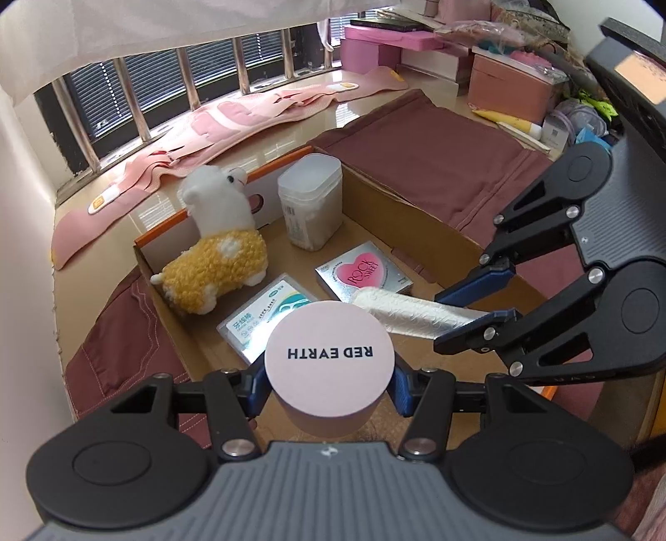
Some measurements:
Can you tell how far the point at (435, 132) is from the camera?
~480 mm.
Which one is more distant from the lens: the point at (120, 127) or the point at (426, 405)?
The point at (120, 127).
Which is further into the scene, the point at (156, 108) or the point at (535, 192)?
The point at (156, 108).
What's the straight distance from the point at (435, 132) over to the point at (535, 192)?
~397 mm.
Checking: how far is the point at (300, 181) from my camera right now?
~274 mm.
